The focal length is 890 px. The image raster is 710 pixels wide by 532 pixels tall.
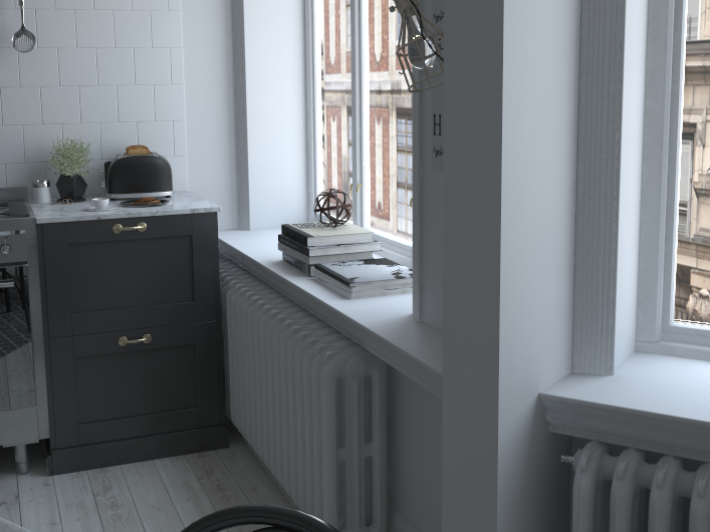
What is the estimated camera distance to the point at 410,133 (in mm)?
3335

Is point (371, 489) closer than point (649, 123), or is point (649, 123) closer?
point (649, 123)

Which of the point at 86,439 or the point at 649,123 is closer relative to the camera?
the point at 649,123

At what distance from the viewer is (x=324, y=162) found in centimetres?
418

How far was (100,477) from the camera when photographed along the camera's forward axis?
3.52 m

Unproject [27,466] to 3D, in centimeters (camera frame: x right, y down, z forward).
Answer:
(-131, 80, 355)

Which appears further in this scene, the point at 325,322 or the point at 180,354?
the point at 180,354

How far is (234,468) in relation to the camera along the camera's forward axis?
11.8 feet

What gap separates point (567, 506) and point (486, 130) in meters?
0.98

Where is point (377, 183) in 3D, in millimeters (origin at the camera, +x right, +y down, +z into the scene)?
(90, -341, 3651)

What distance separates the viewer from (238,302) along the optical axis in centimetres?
352

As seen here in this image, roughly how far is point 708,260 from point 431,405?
85 centimetres

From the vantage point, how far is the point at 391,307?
275 cm

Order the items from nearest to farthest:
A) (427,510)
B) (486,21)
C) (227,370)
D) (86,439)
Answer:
(486,21), (427,510), (86,439), (227,370)

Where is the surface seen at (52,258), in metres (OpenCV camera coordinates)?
(-1.17, -0.03, 3.38)

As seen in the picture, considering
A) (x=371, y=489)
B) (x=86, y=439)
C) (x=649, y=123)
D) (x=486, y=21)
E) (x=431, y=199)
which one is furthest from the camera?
(x=86, y=439)

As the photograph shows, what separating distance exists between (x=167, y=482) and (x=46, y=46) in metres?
1.93

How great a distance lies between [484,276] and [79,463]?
2.35 m

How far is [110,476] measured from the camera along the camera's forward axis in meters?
3.53

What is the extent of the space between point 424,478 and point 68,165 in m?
2.08

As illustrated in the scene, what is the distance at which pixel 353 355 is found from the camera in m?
2.70

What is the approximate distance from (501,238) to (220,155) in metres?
2.63

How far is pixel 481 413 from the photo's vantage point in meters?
1.87
